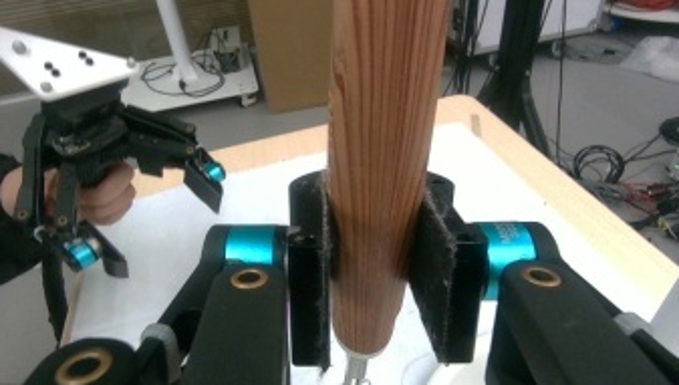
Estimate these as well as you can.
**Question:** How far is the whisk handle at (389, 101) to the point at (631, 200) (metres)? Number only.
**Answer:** 1.59

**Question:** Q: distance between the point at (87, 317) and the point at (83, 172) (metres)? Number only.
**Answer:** 0.19

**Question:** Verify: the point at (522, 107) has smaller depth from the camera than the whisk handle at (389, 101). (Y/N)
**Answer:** N

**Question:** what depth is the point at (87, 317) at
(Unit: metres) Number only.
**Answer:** 0.42

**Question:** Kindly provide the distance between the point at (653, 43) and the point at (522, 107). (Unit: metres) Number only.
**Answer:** 1.30

